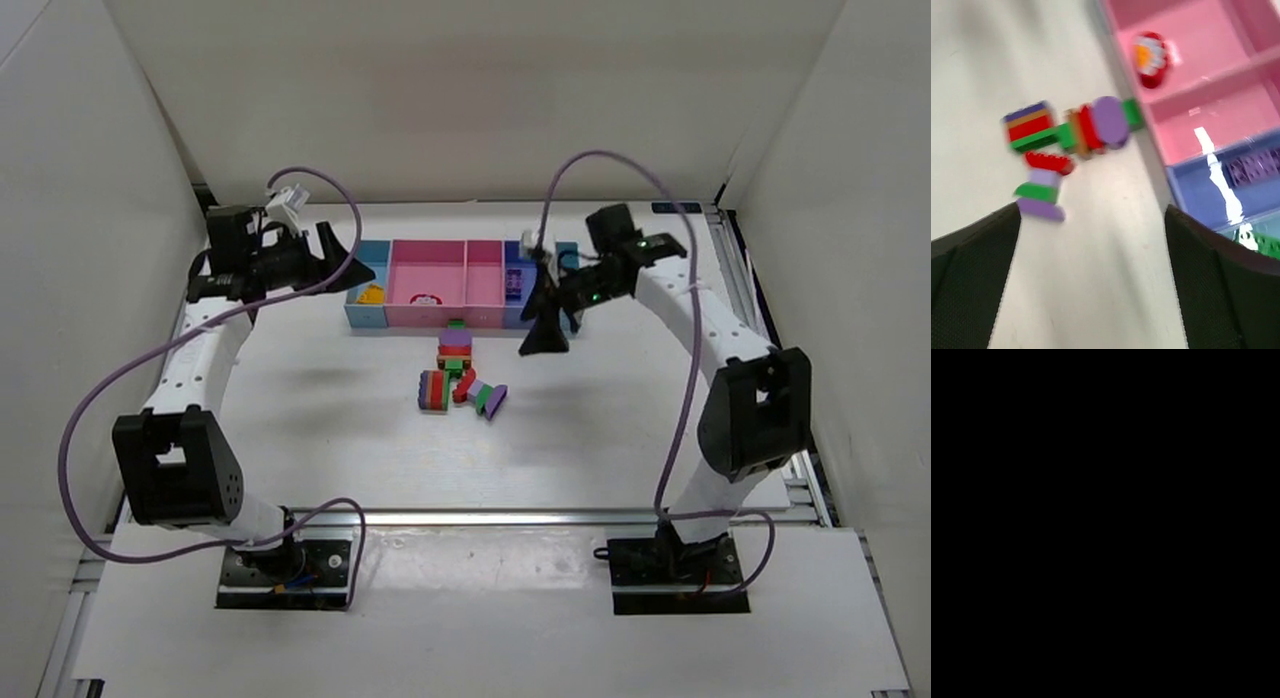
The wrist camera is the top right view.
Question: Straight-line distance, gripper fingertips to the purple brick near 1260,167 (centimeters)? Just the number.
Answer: 25.3

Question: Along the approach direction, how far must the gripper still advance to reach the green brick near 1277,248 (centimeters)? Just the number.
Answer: 5.6

